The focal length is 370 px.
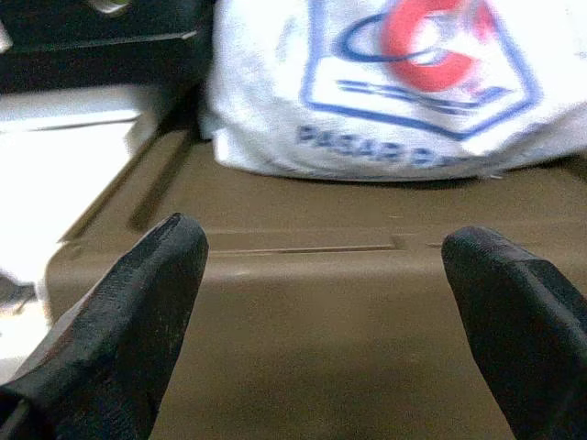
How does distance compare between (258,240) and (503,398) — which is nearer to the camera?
(503,398)

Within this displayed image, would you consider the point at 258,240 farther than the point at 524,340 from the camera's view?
Yes

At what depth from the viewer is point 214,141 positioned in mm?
303

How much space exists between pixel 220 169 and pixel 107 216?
97 mm

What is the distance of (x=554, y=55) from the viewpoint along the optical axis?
198mm

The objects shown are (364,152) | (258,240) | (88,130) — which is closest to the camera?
(258,240)

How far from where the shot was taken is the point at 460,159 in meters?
0.219

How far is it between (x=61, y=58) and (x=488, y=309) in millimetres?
297

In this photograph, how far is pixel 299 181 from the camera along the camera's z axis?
259 millimetres

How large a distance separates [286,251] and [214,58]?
159 millimetres

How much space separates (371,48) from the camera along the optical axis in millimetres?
208

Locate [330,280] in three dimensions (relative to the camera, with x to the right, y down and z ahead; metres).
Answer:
(0.017, 0.030, 0.169)

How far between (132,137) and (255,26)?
123 mm

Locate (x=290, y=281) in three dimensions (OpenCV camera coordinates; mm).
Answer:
(-2, 30, 170)

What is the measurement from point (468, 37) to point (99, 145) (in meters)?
0.254

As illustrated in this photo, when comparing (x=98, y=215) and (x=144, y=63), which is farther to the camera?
(x=144, y=63)

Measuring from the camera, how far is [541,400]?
0.216ft

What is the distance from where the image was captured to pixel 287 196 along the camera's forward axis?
243 mm

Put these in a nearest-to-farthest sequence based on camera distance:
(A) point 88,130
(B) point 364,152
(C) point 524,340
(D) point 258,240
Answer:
(C) point 524,340 → (D) point 258,240 → (B) point 364,152 → (A) point 88,130

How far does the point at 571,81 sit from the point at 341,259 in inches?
6.28

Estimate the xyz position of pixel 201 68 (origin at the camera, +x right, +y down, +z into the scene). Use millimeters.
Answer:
(-66, -105, 264)

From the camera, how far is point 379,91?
0.698 feet

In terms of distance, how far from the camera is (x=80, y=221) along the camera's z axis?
192 millimetres
